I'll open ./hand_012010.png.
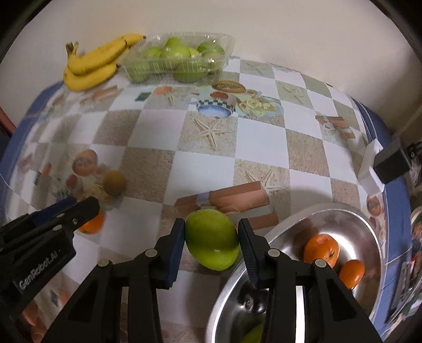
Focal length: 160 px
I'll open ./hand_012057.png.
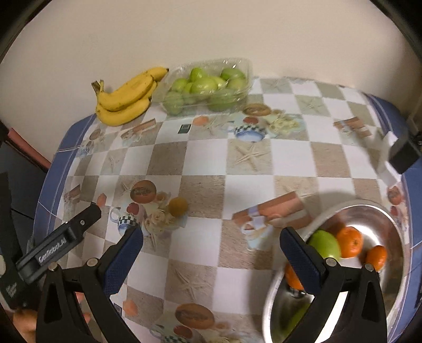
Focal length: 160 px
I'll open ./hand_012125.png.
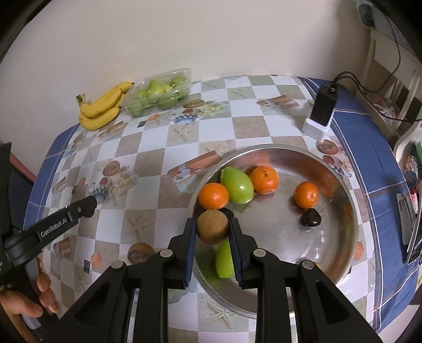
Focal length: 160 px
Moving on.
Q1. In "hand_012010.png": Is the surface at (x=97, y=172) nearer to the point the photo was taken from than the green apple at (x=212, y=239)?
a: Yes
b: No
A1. b

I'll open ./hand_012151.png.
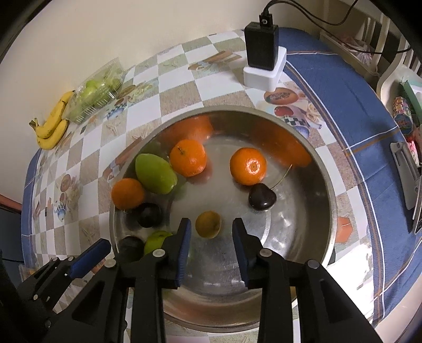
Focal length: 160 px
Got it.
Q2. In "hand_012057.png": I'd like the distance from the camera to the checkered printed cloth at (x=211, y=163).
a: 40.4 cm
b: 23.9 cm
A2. b

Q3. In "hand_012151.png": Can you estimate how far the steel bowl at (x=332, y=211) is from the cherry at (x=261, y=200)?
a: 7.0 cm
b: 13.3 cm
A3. a

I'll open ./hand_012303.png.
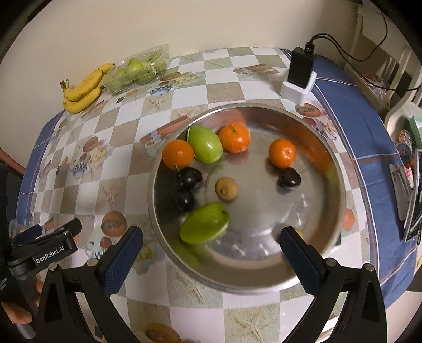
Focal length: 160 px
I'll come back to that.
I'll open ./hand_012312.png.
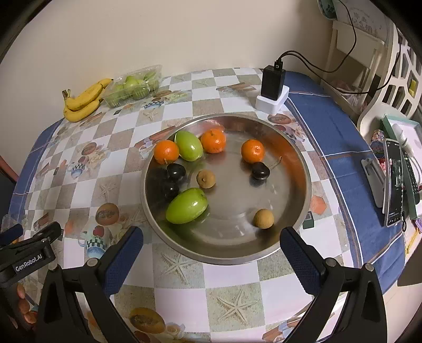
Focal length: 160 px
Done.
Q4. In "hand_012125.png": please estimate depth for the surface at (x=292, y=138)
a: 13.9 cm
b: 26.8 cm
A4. b

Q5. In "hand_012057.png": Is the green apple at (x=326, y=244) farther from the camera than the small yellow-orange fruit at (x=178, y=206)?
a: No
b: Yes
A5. a

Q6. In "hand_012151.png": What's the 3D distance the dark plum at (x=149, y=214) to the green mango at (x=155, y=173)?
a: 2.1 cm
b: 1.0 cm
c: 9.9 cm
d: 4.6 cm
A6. d

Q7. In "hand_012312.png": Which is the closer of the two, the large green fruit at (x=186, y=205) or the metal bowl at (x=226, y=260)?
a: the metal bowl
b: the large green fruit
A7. a

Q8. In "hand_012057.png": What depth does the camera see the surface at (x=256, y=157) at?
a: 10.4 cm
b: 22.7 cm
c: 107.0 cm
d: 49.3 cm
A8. b

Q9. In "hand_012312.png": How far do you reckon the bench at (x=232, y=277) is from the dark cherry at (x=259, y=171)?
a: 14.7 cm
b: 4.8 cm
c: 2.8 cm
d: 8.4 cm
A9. a

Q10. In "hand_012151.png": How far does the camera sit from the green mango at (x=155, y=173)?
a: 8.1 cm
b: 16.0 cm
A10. b

